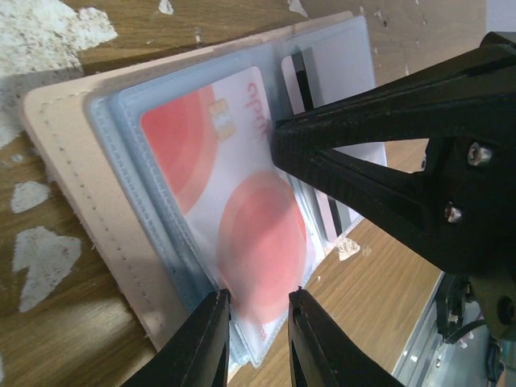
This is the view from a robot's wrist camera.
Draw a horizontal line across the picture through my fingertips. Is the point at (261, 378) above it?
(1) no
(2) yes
1
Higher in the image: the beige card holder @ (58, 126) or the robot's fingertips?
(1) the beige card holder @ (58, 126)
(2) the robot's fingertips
1
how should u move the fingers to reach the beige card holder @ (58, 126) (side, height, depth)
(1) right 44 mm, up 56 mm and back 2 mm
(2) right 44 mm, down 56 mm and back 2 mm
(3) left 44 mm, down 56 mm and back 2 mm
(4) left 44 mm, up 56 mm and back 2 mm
4
